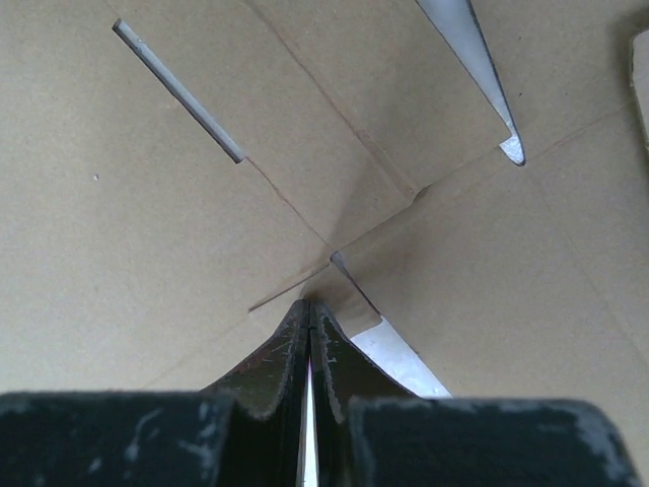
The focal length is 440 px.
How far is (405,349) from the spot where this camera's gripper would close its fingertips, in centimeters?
3.6

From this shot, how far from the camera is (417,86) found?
113 mm

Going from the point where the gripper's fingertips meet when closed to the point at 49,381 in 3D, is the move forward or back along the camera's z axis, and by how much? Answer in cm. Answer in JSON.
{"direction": "forward", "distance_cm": 5.1}

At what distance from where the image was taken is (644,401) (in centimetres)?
14.2

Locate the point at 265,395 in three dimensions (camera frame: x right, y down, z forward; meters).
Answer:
(-0.010, 0.025, 0.073)

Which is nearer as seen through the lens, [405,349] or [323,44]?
[323,44]

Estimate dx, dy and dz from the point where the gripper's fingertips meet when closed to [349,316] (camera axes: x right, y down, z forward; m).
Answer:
(0.013, 0.003, 0.001)

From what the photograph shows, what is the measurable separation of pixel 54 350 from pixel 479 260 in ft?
0.586

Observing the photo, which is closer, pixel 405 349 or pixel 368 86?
pixel 368 86

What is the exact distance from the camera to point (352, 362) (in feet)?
0.297

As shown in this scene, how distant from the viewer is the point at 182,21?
0.382ft

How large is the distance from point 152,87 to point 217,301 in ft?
0.244

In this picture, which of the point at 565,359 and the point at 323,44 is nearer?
the point at 323,44

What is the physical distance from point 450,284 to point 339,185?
0.154ft

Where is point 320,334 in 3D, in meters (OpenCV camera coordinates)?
(-0.001, 0.022, 0.108)

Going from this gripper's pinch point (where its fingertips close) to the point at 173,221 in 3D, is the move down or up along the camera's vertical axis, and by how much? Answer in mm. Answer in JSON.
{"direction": "up", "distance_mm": 29}

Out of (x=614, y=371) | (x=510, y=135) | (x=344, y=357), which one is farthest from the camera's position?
(x=614, y=371)

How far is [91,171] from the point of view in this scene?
0.143 m

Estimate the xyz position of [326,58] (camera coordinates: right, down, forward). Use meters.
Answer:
(0.000, -0.048, 0.114)

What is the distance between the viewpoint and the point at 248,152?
0.426 ft

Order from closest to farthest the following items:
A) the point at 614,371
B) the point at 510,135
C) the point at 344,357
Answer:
the point at 344,357 < the point at 510,135 < the point at 614,371

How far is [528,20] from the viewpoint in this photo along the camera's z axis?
101mm

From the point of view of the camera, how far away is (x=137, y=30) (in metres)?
0.120

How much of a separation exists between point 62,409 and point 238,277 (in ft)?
0.392

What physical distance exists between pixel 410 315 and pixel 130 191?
0.332ft

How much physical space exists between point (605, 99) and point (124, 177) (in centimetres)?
13.9

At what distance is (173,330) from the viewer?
169 millimetres
